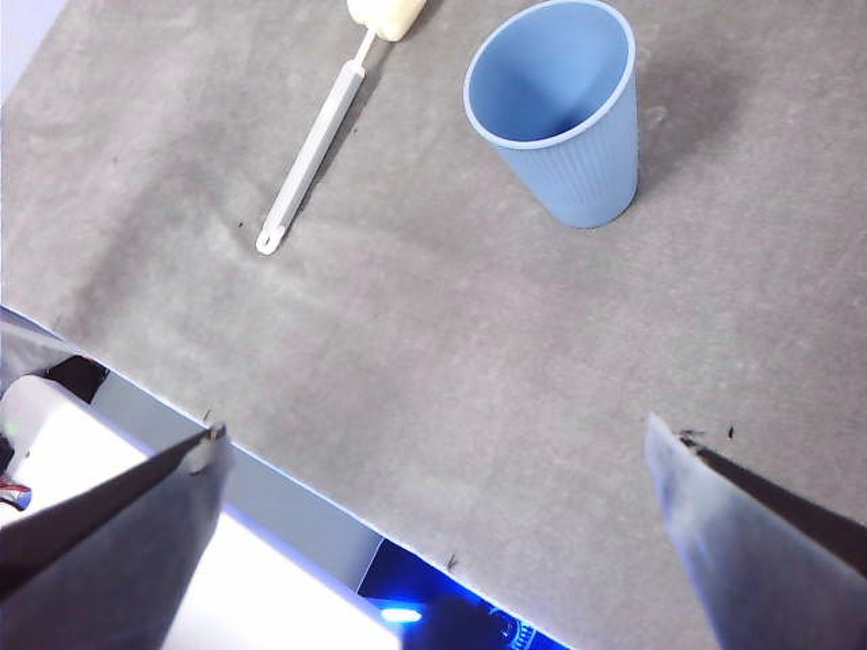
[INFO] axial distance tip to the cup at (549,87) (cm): 25.6
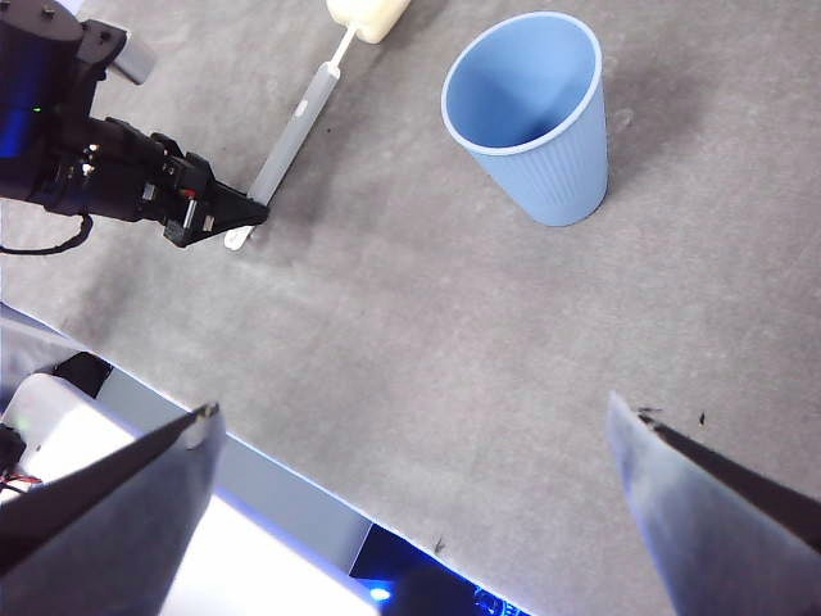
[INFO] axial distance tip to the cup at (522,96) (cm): 25.6
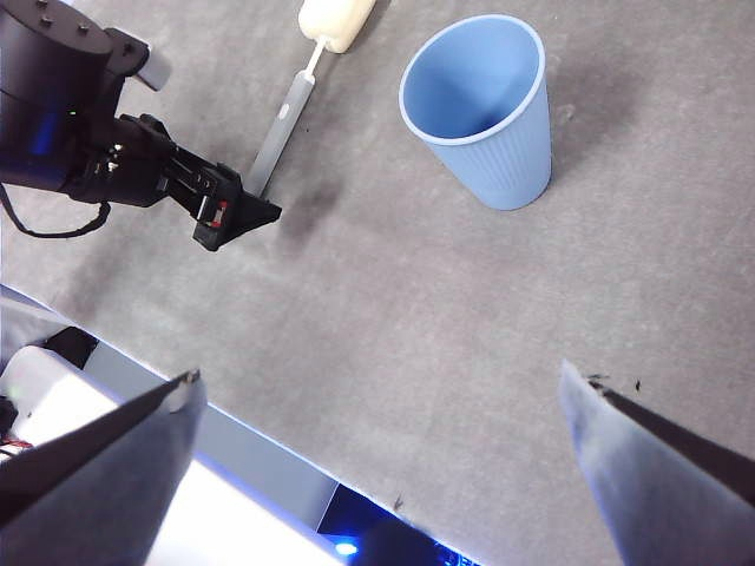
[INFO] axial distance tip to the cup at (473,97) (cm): 26.0
